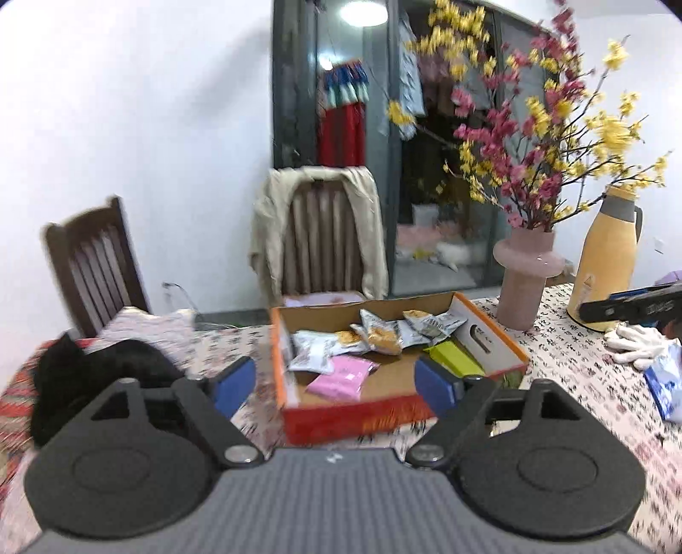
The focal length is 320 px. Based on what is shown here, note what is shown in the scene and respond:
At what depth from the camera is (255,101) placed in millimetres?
1499

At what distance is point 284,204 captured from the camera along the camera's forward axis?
1205 mm

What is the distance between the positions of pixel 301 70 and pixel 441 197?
8.709 ft

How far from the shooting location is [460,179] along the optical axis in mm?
3545

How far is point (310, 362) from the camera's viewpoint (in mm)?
433

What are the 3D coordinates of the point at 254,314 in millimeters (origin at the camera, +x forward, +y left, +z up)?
(1861, 489, -189)

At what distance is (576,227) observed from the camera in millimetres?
2214

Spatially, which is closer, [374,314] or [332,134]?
[374,314]

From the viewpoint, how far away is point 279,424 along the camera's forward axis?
1.203 feet

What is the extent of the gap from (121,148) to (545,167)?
49.65 inches

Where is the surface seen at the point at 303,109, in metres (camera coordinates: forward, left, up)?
(1.606, 0.183, 0.980)

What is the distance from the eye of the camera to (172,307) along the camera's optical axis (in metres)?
1.459

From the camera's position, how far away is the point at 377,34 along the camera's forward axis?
1.598 metres

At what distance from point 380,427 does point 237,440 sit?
0.317 metres

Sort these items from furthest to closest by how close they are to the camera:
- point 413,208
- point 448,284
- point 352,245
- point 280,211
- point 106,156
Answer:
point 413,208
point 448,284
point 352,245
point 280,211
point 106,156

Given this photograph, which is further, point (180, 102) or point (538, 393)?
point (180, 102)

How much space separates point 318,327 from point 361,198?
82.7 centimetres

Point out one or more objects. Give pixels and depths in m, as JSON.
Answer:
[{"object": "beige jacket", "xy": [371, 227], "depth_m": 1.279}]
